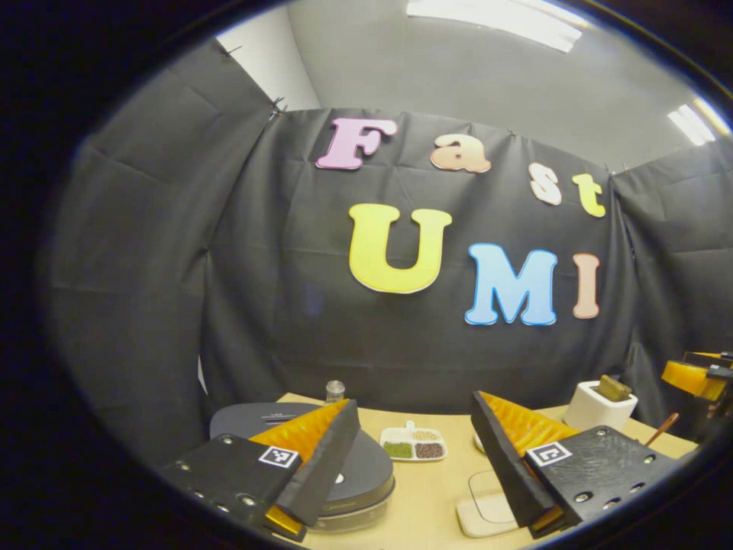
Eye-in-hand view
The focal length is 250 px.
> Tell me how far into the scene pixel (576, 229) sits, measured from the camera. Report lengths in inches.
29.7 in
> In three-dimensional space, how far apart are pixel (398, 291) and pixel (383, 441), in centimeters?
55.1 cm
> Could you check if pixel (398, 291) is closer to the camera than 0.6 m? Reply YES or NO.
NO
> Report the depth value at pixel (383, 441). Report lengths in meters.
0.533 m
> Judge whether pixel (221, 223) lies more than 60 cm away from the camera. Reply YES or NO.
YES
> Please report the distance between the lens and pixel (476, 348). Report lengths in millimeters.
768 mm
